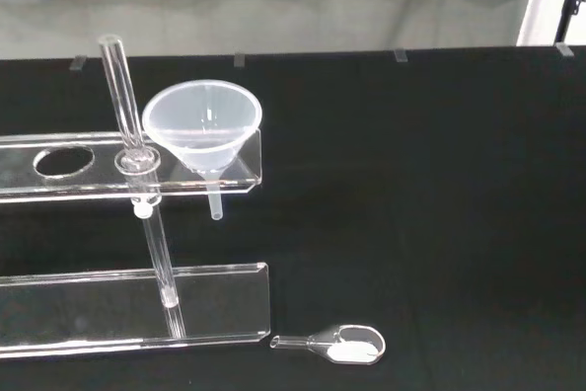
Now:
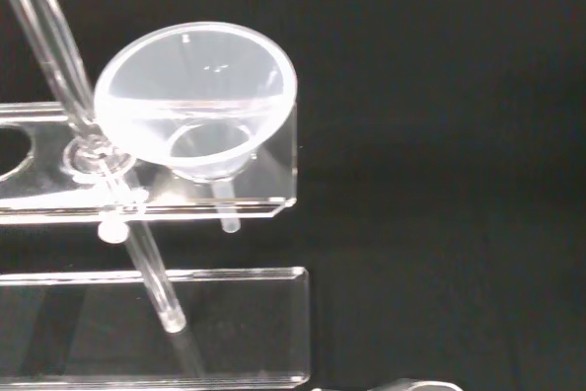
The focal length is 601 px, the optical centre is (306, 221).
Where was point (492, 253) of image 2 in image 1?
[399, 250]
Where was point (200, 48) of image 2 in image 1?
[205, 96]
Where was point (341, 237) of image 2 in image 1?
[291, 243]
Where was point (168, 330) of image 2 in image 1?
[165, 305]
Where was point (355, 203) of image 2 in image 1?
[301, 221]
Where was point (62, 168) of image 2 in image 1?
[113, 167]
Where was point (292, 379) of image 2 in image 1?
[258, 333]
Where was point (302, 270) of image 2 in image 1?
[264, 264]
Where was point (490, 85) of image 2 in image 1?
[398, 143]
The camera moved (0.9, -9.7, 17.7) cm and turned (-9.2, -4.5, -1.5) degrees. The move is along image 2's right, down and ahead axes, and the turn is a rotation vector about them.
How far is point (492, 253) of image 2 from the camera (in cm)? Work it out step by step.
In image 1: (399, 250)
Lens distortion: small
With the camera's turn undone = (399, 250) rotated by (9.2, 4.5, 1.5) degrees = (449, 156)
Parallax in y = 156 - 253 = -97 px
Pixels from centre = 156 - 221 = -65 px
Depth = (focal length * move down - pixels from centre * move ahead) / parallax = (601 * (-9.7) - (-65) * 17.7) / (-97) = (-5829.7 - (-1150.5)) / (-97) = -4679.2 / (-97) = 48.2 cm
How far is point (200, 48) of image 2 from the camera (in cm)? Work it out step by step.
In image 1: (205, 96)
Lens distortion: small
With the camera's turn undone = (205, 96) rotated by (9.2, 4.5, 1.5) degrees = (254, -9)
Parallax in y = -9 - 48 = -57 px
Pixels from centre = -9 - 221 = -230 px
Depth = (focal length * move down - pixels from centre * move ahead) / parallax = (601 * (-9.7) - (-230) * 17.7) / (-57) = (-5829.7 - (-4071)) / (-57) = -1758.7 / (-57) = 30.9 cm
